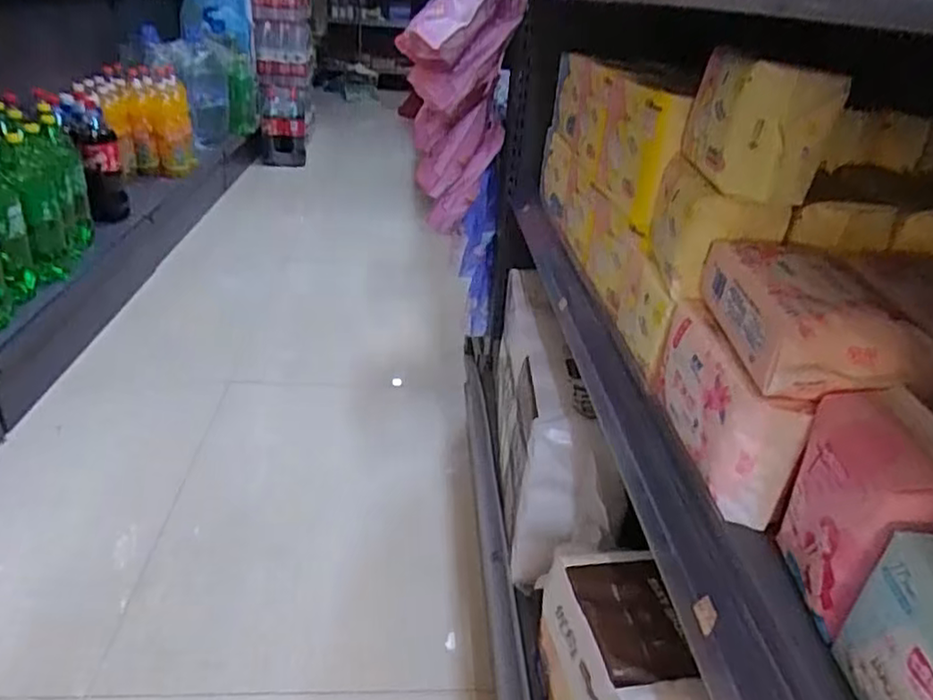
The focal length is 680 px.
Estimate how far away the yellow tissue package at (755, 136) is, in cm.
52.0
